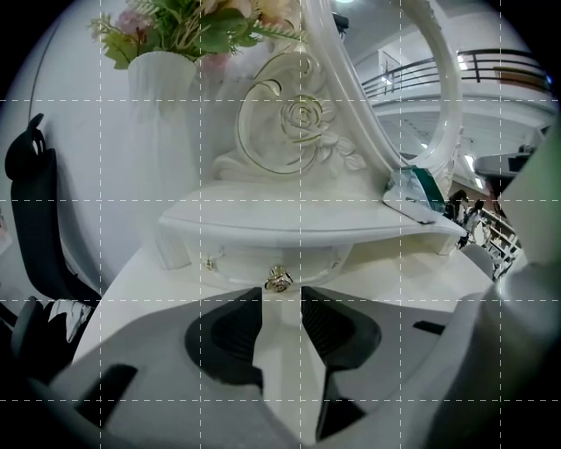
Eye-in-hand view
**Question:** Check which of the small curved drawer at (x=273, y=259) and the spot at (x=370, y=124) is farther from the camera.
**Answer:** The spot at (x=370, y=124)

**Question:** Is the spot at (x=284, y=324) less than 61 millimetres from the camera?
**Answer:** No

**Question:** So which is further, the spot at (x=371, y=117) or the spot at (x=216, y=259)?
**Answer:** The spot at (x=371, y=117)

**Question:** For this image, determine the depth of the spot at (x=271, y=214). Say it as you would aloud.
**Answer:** One hundred six millimetres

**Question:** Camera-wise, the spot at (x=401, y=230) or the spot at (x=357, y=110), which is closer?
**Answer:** The spot at (x=401, y=230)

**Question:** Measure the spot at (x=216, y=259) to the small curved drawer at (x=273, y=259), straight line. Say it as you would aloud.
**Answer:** Fifty millimetres

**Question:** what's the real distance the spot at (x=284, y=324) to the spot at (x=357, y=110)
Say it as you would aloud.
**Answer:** Two hundred ninety-three millimetres

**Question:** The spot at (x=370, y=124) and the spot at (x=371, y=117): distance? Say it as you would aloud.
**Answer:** Thirteen millimetres

